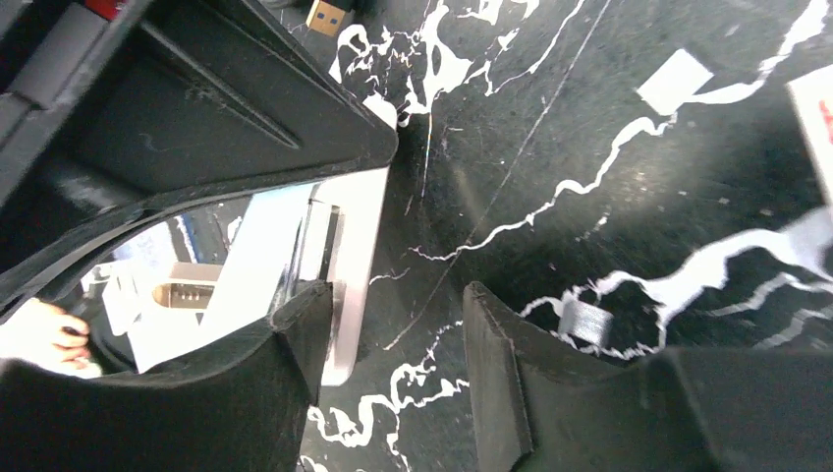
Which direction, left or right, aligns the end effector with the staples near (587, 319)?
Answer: right
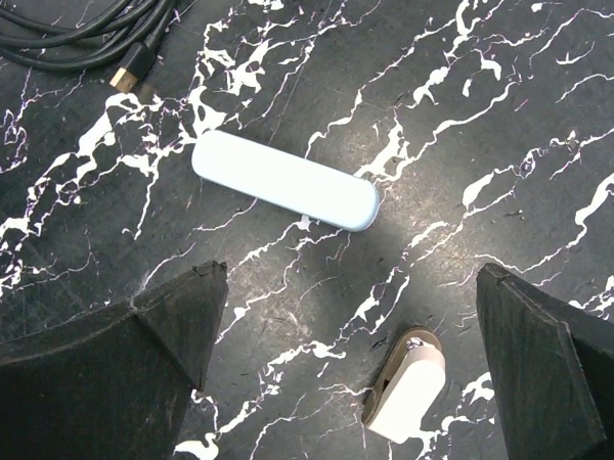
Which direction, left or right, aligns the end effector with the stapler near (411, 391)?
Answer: right
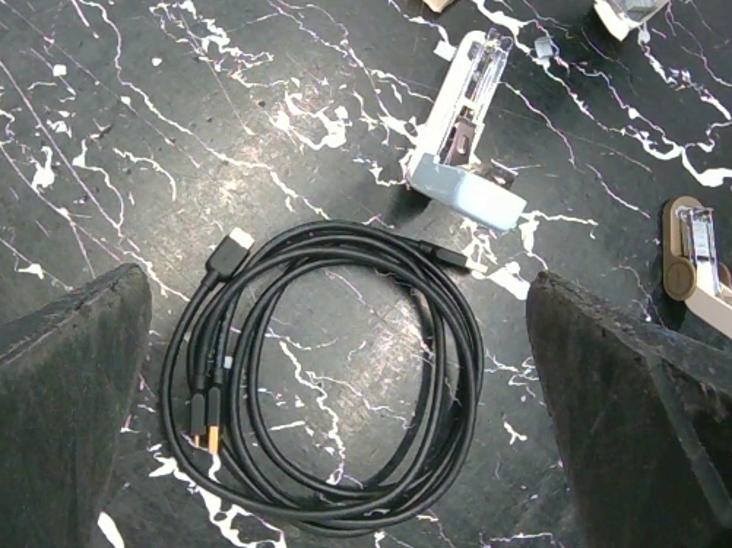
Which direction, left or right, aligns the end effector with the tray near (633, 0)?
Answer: right
